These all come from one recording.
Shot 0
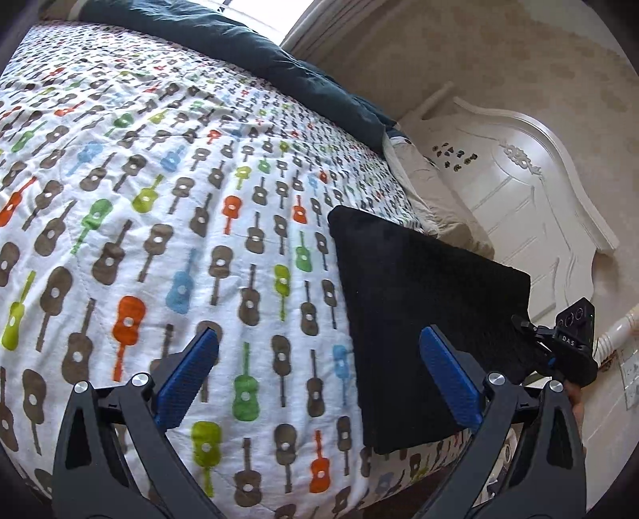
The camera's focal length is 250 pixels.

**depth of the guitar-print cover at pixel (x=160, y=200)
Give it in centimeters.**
Close to 15.5 centimetres.

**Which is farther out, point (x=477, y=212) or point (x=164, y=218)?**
It's point (x=477, y=212).

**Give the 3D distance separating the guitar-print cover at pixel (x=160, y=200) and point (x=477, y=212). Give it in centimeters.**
That's roughly 101.2 centimetres.

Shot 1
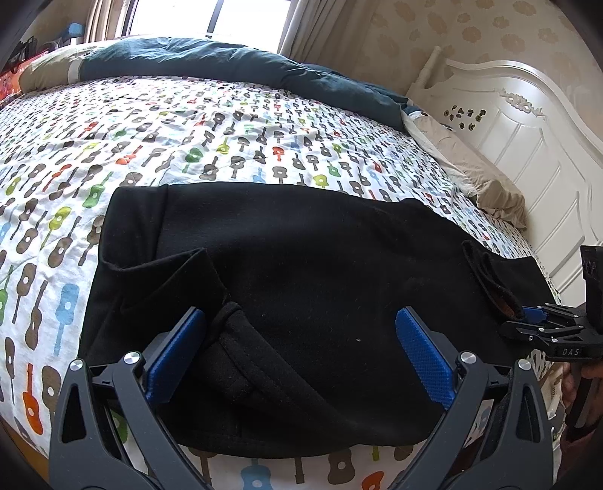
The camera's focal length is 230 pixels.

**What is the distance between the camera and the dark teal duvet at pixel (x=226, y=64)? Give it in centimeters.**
It's 49.8 centimetres away.

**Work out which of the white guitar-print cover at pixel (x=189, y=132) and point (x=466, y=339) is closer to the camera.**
Point (x=466, y=339) sits closer.

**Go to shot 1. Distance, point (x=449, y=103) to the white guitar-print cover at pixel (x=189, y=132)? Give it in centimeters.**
It comes to 131.9 centimetres.

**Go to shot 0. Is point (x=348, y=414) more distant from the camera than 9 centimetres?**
Yes

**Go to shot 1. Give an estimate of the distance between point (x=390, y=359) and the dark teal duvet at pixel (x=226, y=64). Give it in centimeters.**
Close to 74.8 centimetres.

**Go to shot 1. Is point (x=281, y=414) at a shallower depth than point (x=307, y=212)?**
Yes

